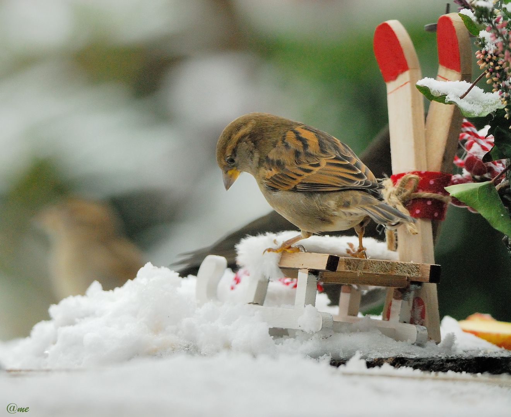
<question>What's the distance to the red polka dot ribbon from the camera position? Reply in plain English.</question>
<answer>Roughly 36.8 cm from the viewpoint.</answer>
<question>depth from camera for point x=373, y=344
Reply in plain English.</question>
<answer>The depth is 32.4 cm.</answer>
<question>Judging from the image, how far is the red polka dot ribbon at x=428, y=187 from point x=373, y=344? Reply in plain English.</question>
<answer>Just about 9.8 cm.</answer>
